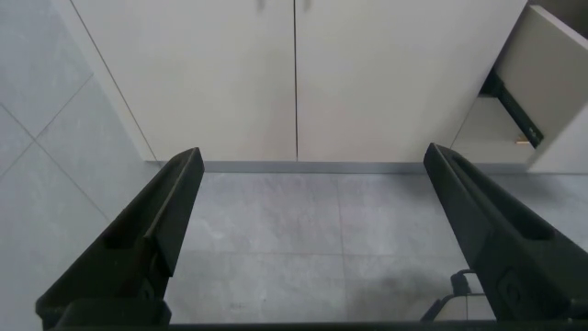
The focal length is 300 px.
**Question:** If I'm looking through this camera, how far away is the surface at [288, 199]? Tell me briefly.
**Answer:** From the lens, the surface at [288, 199] is about 0.954 meters away.

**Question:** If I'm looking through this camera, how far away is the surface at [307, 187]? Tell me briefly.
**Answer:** From the lens, the surface at [307, 187] is about 0.981 meters away.

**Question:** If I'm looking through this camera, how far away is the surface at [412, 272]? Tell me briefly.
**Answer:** From the lens, the surface at [412, 272] is about 0.799 meters away.

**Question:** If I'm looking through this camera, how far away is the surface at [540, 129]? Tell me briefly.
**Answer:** From the lens, the surface at [540, 129] is about 0.534 meters away.

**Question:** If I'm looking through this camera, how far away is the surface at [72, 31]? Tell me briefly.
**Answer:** From the lens, the surface at [72, 31] is about 0.600 meters away.

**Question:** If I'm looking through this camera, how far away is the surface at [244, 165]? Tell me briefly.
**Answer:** From the lens, the surface at [244, 165] is about 1.004 meters away.

